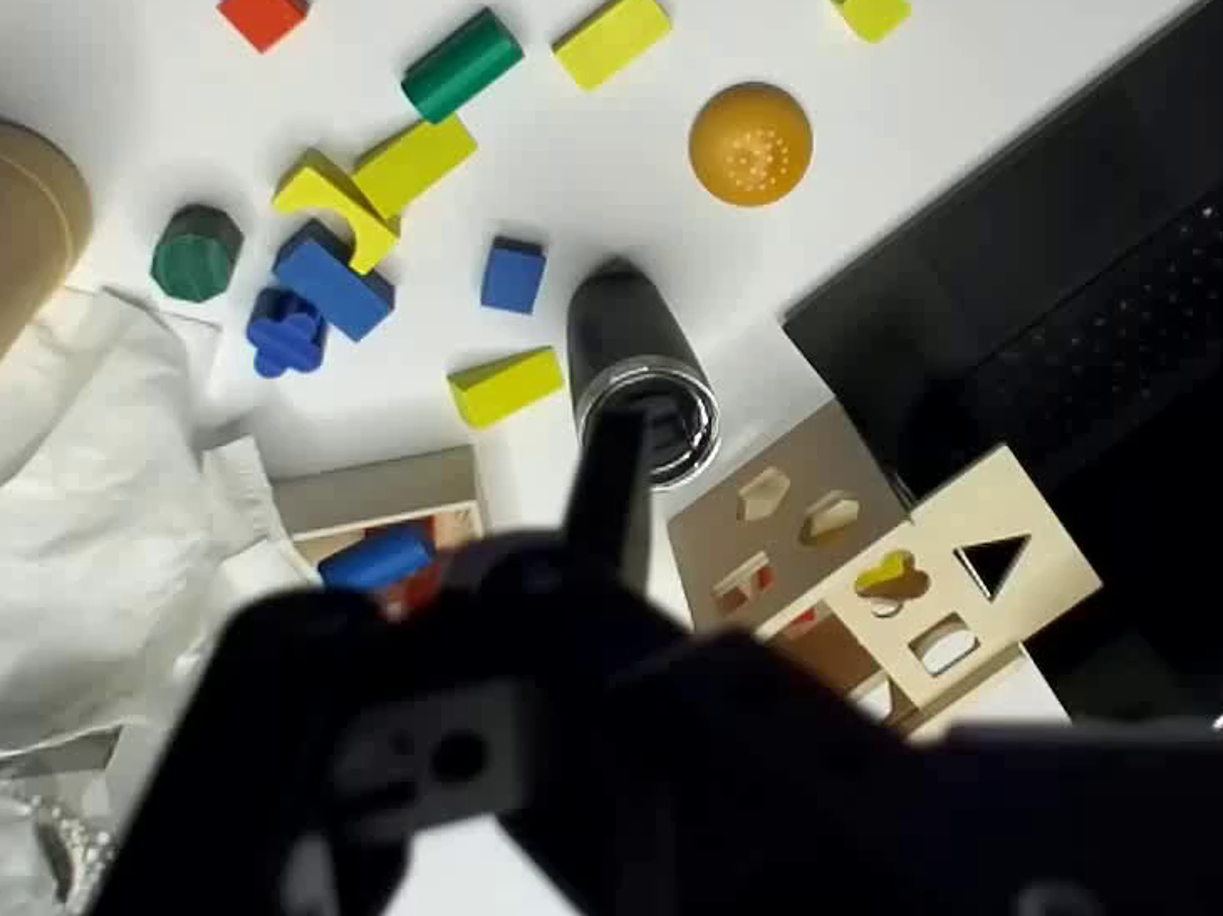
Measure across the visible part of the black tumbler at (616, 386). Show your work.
Actual size ~ 6.6 cm
Endpoints: (576, 407), (690, 350)
Apparent size = sqrt((690 - 576)**2 + (407 - 350)**2) = 127 px
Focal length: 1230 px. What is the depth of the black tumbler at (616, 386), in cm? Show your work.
Distance from the camera = focal length * actual size / apparent size = 1230 * 6.6 / 127 = 63.9 cm
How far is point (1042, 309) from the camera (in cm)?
77.8
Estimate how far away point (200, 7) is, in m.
0.612
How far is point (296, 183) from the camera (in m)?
0.633
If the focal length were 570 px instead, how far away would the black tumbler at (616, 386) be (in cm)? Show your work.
Distance from the camera = focal length * actual size / apparent size = 570 * 6.6 / 127 = 29.6 cm
